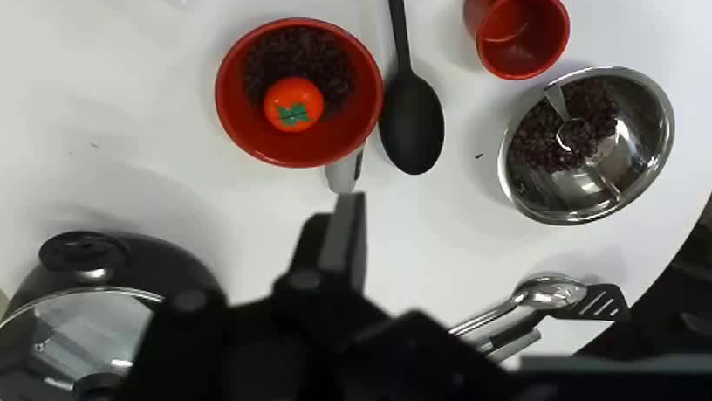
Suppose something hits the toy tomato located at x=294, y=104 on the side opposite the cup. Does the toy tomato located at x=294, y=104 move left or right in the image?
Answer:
right
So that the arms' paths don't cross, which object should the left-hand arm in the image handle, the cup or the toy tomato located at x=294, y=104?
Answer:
the toy tomato
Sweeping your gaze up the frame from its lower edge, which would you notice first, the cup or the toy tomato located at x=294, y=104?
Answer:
the toy tomato
